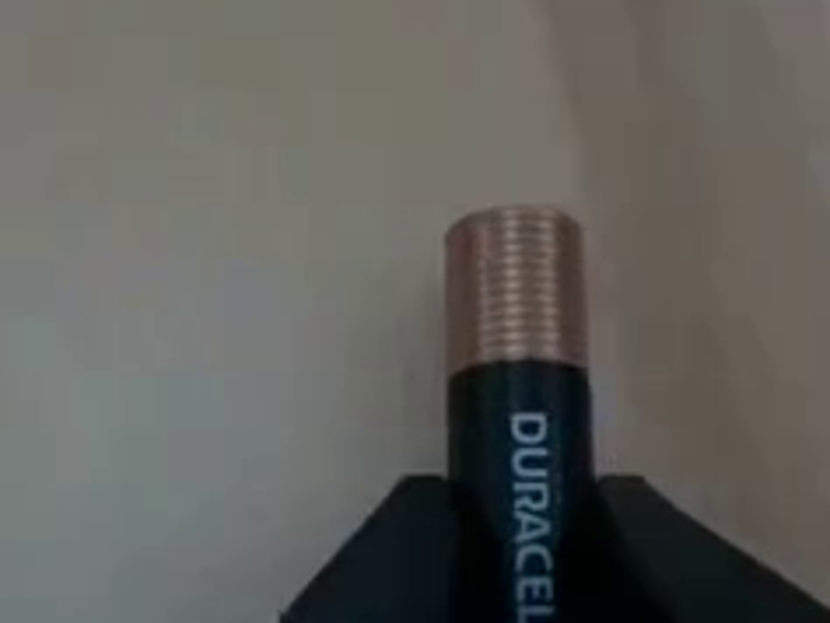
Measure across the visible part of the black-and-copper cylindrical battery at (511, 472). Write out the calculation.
Real size ≈ 1.3 cm
Edge pixels: (450, 474), (593, 471)
Size in the image = √((593 - 450)² + (474 - 471)²) = 143 px
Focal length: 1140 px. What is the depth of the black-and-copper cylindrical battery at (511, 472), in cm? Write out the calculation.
Distance = focal length · real size / size in the image = 1140 · 1.3 / 143 = 10.4 cm
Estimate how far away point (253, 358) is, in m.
0.116
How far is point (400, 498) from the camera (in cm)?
9.8
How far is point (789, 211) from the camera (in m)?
0.125
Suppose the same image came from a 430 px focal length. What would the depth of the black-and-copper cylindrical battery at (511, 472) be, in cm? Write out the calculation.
Distance = focal length · real size / size in the image = 430 · 1.3 / 143 = 3.9 cm
